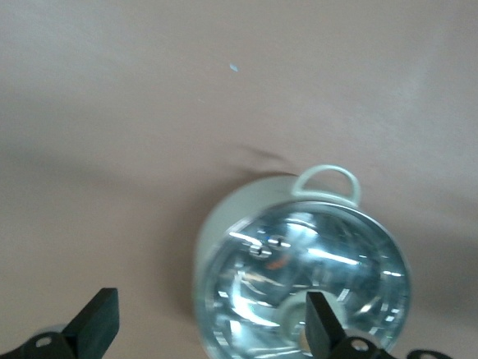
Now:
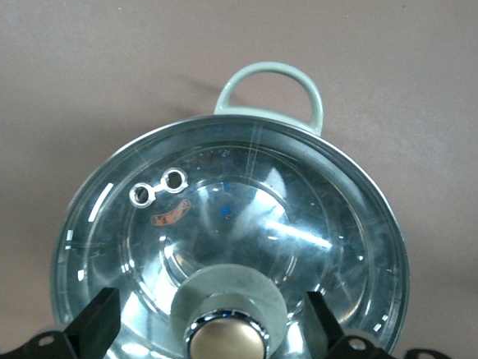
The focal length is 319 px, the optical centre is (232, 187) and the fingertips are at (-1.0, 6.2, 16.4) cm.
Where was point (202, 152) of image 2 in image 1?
[284, 217]
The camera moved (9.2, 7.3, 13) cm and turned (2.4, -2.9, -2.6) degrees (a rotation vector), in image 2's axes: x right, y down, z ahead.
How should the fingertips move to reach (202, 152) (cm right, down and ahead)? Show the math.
Match in image 1: (284, 217)
Lens distortion: small
With the camera's turn undone = (284, 217) rotated by (-2.4, 2.9, 2.6) degrees = (299, 234)
Disparity in x = 299 - 202 = 97 px
Pixels from centre = 299 - 232 = 67 px
Depth = (focal length * move right - pixels from centre * move ahead) / disparity = (319 * 9.2 - 67 * 13) / 97 = (2934.8 - 871) / 97 = 2063.8 / 97 = 21.3 cm
Right of the camera = (x - centre x) * depth / focal length = (202 - 232) * 21.3 / 319 = -2.0 cm
Down from the camera = (y - centre y) * depth / focal length = (152 - 187) * 21.3 / 319 = -2.3 cm
From the fingertips = (right, down, depth) - fingertips = (-2.0, -2.3, 21.3) - (-1.0, 6.2, 16.4) = (-1.0, -8.5, 4.9) cm
Between the fingers? no
